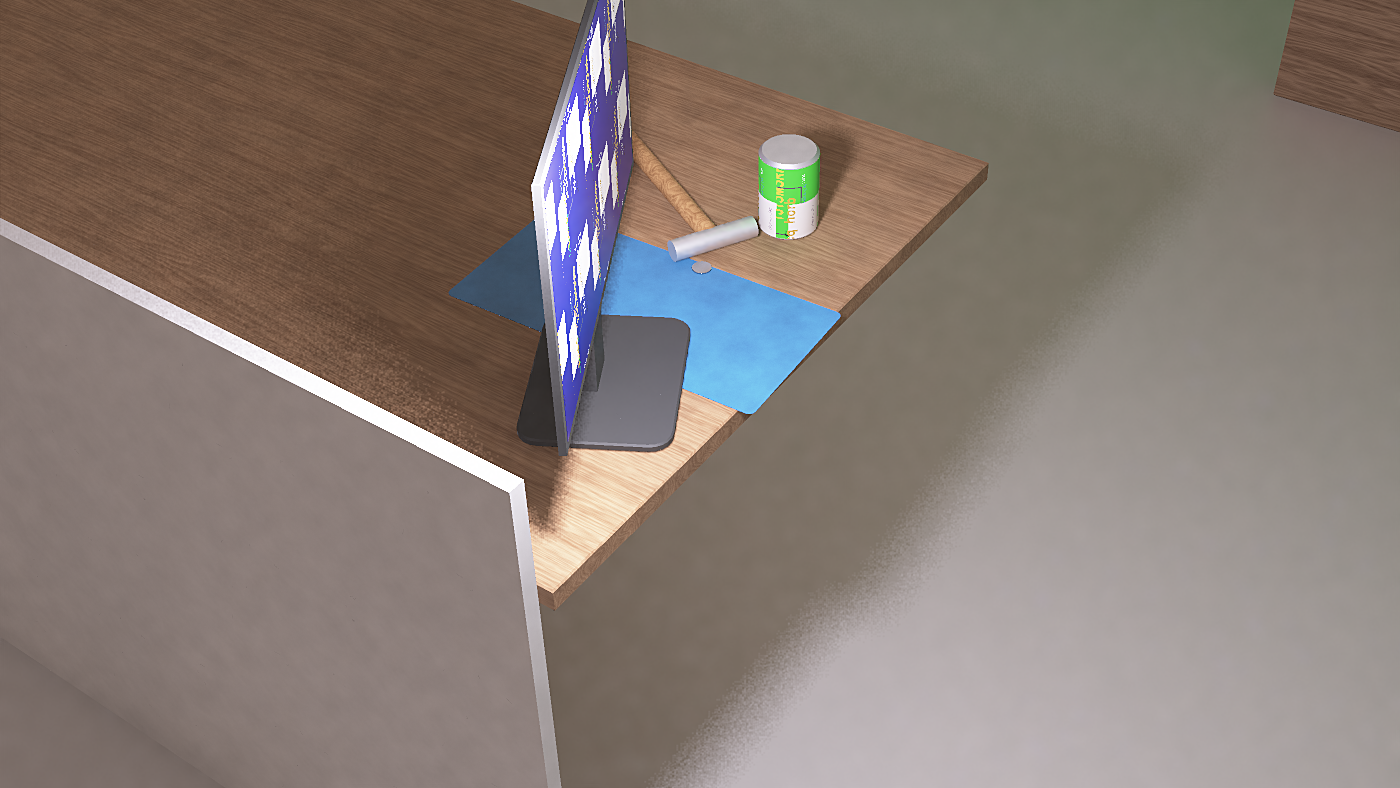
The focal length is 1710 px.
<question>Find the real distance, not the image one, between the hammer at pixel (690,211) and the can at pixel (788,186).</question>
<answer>around 0.14 m</answer>
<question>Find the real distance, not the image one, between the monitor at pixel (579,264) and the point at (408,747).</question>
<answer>around 0.64 m</answer>
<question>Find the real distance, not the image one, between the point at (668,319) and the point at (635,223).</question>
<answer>around 0.21 m</answer>
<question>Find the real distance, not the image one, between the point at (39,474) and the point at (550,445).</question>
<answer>around 0.74 m</answer>
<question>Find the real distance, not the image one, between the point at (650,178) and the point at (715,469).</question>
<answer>around 0.79 m</answer>
